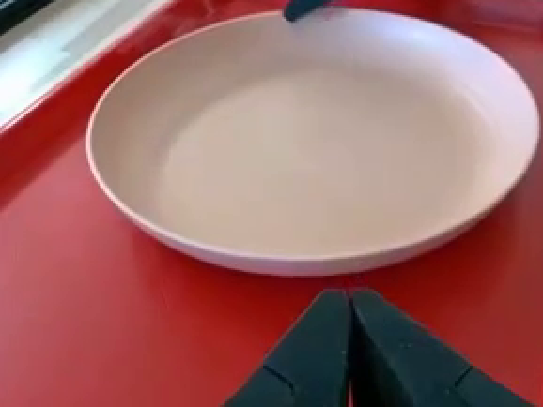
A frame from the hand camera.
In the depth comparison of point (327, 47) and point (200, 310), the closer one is point (200, 310).
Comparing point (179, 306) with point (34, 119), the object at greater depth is point (34, 119).
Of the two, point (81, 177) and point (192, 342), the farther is point (81, 177).
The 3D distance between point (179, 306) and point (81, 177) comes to 0.12 m.
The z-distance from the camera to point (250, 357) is 0.26 m.
